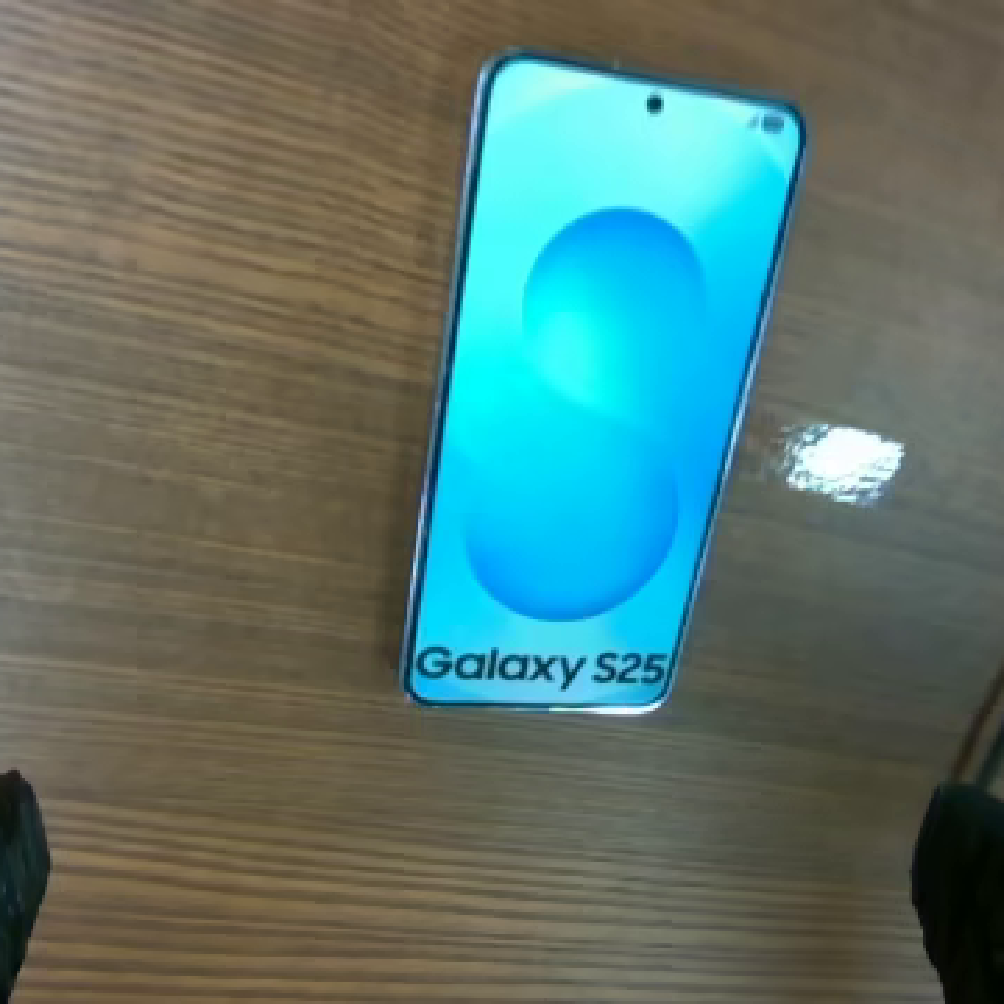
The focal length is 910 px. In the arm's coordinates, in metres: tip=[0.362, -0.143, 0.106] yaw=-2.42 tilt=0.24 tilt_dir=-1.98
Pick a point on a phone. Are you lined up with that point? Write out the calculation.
Phone: at (634, 168)
Going straight down, the gripper lands at: (379, 476)
Gap right in the image ≈ 0.052 m
Gap up in the image ≈ 0.065 m
Image right, in the arm's axes = (cos(yaw), sin(yaw)) = (cos(-2.42), sin(-2.42)) = (-0.751, -0.661)
Image up, in the arm's axes = (-sin(yaw), cos(yaw)) = (0.661, -0.751)
Move = gap right × image right + gap up × image up = 0.052 × (-0.751, -0.661) + 0.065 × (0.661, -0.751) = (0.004, -0.083) m
Goal = tip + move = (0.362, -0.143) + (0.004, -0.083) = (0.366, -0.226) m
Length of the move = √(0.004² + (-0.083)²) = 0.083 m
Lined up (within 0.02 m)? 0.083 ≥ 0.02, so no
